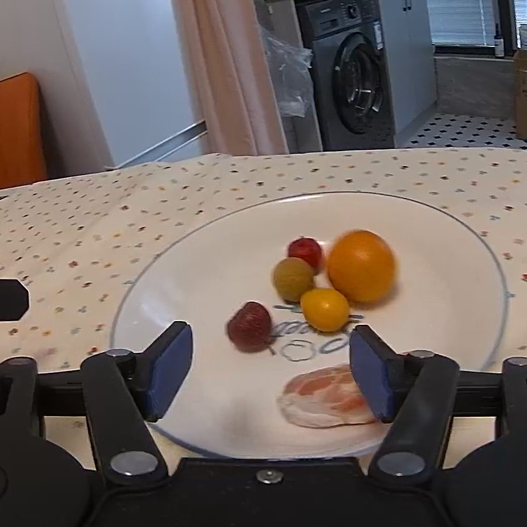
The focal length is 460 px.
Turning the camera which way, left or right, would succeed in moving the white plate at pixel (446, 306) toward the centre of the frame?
right

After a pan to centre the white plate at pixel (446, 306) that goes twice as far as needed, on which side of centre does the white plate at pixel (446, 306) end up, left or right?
left

